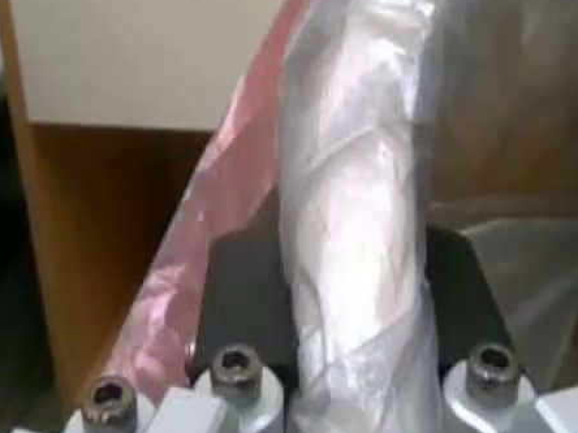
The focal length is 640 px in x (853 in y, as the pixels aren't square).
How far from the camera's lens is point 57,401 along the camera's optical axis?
674 mm

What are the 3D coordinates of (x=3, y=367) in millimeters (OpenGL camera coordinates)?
(-322, -128, -709)

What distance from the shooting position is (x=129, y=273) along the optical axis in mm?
673

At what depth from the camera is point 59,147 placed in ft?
1.67

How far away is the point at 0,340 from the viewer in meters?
0.74

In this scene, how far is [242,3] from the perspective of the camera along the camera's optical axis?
413mm

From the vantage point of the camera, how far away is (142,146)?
706 millimetres

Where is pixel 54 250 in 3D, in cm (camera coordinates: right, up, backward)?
(-19.1, -2.1, -51.4)

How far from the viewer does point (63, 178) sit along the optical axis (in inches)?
20.46

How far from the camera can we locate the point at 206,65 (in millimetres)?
433

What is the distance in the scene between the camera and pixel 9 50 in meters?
0.45
